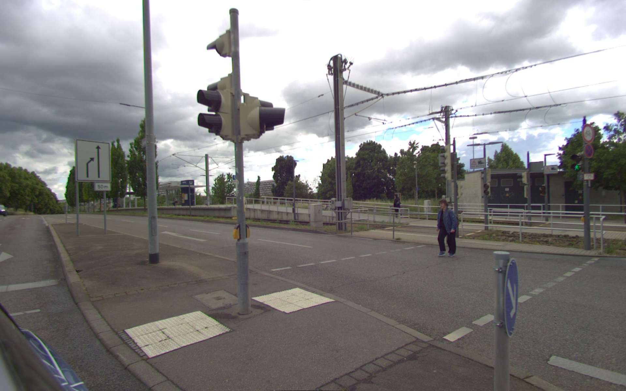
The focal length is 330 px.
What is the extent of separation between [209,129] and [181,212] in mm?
41255

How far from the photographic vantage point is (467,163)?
1614 centimetres

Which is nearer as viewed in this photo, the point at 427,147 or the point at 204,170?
the point at 204,170

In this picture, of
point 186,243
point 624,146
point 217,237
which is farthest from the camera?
point 624,146

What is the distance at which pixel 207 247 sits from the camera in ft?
34.6

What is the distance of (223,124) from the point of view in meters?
4.03

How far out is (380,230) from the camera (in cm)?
1708

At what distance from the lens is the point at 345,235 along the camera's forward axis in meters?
13.7

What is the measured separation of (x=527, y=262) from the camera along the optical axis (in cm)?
800

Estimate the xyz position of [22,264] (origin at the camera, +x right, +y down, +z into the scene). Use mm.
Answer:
(-6700, 1605, 7632)

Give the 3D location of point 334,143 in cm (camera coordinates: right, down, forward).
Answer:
(122, -232, 1525)

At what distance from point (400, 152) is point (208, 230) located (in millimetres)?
43291

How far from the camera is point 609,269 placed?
724cm

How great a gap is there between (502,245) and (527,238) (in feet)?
12.2

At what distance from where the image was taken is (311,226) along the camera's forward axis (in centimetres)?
1637

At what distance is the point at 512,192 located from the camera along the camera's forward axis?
27.7 meters

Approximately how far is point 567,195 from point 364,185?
85.4 ft

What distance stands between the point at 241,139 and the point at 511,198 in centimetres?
2970

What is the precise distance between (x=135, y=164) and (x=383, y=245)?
34.5 metres

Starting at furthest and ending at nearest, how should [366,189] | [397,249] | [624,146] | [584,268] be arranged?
1. [366,189]
2. [624,146]
3. [397,249]
4. [584,268]

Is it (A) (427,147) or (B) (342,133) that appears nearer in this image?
(B) (342,133)

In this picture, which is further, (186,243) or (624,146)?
(624,146)

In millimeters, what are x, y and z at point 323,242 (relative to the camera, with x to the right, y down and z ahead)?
(563, 1688, 11751)
